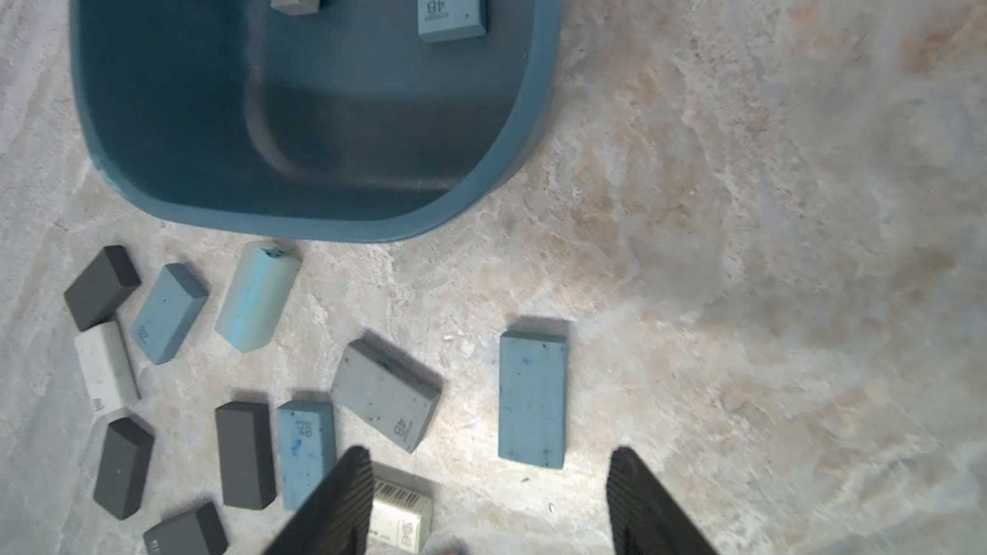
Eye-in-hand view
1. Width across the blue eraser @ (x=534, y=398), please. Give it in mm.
26
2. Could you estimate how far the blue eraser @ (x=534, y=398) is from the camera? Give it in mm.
159
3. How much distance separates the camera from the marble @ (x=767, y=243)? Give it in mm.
143
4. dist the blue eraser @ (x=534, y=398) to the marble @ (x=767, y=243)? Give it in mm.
96
